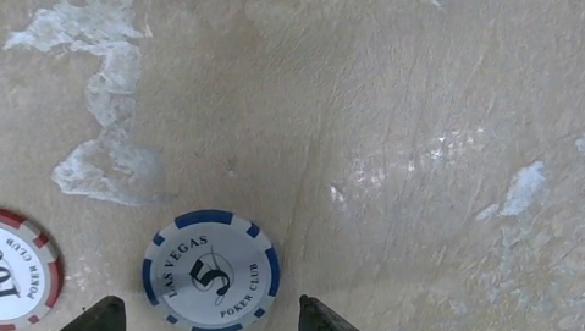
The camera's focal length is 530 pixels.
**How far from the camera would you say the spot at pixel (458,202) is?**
15.5 centimeters

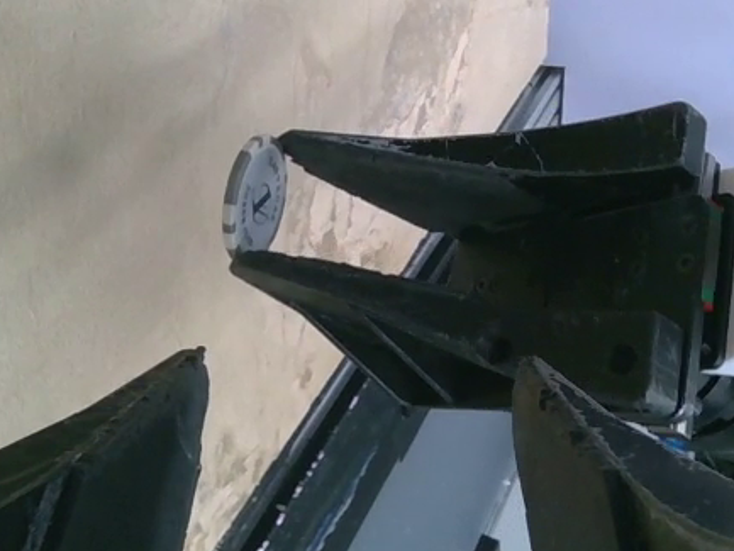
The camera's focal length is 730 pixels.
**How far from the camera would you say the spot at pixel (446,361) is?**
22.0 centimeters

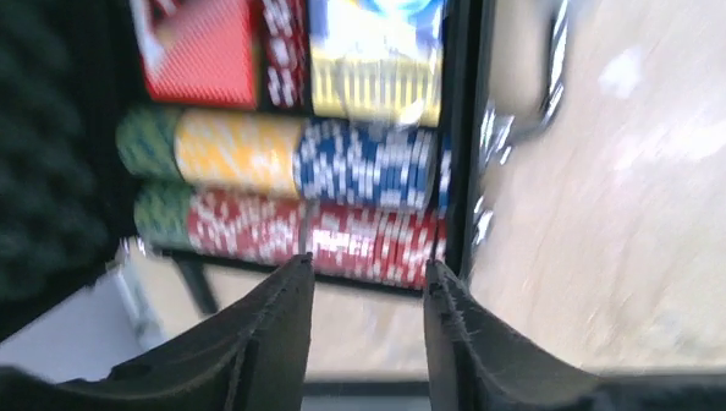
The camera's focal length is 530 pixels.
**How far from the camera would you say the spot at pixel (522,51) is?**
25.0 centimeters

